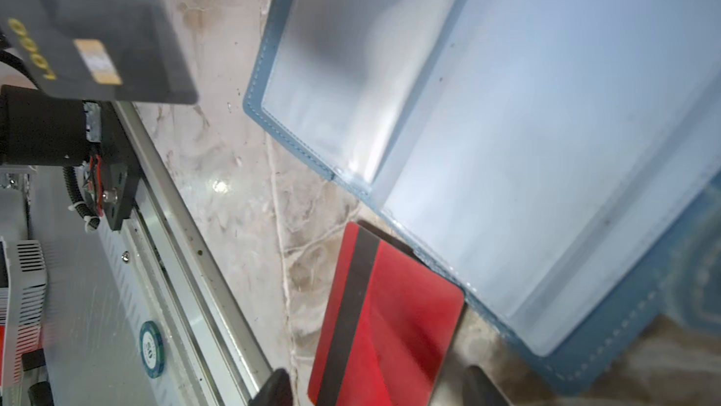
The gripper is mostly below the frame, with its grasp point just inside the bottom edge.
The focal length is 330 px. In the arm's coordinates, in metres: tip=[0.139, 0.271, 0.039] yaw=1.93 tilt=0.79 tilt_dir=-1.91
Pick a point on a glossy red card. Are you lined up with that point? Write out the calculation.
Glossy red card: pixel (387, 338)
Where the gripper would land if it went straight down: (424, 353)
Gap right in the picture ≈ -0.016 m
Gap up in the picture ≈ 0.001 m
Picture right, in the arm's axes = (cos(yaw), sin(yaw)) = (cos(1.93), sin(1.93)) = (-0.352, 0.936)
Picture up, in the arm's axes = (-sin(yaw), cos(yaw)) = (-0.936, -0.352)
Move = gap right * picture right + gap up * picture up = -0.016 * (-0.352, 0.936) + 0.001 * (-0.936, -0.352) = (0.005, -0.015) m
Target = tip + move = (0.139, 0.271) + (0.005, -0.015) = (0.144, 0.256) m
Distance to move = sqrt(0.005^2 + (-0.015)^2) = 0.016 m
Lined up (within 0.02 m)? 0.016 < 0.02, so yes
